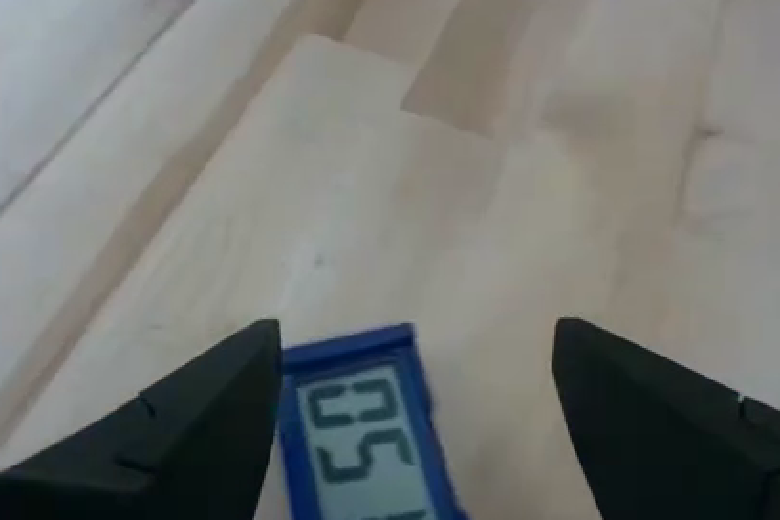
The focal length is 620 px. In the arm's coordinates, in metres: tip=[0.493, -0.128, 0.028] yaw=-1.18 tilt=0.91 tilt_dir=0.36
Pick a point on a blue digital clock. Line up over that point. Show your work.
Blue digital clock: pixel (371, 496)
Spot straight below the gripper: (407, 395)
Gap right in the image ≈ -0.008 m
Gap up in the image ≈ -0.020 m
Image right, in the arm's axes = (cos(yaw), sin(yaw)) = (cos(-1.18), sin(-1.18)) = (0.381, -0.925)
Image up, in the arm's axes = (-sin(yaw), cos(yaw)) = (0.925, 0.381)
Move = gap right × image right + gap up × image up = -0.008 × (0.381, -0.925) + (-0.020) × (0.925, 0.381) = (-0.022, 0.000) m
New position = tip + move = (0.493, -0.128) + (-0.022, 0.000) = (0.471, -0.128) m
Distance to move = √((-0.022)² + 0.000²) = 0.022 m
Lined up already (within 0.02 m)? 0.022 ≥ 0.02, so no
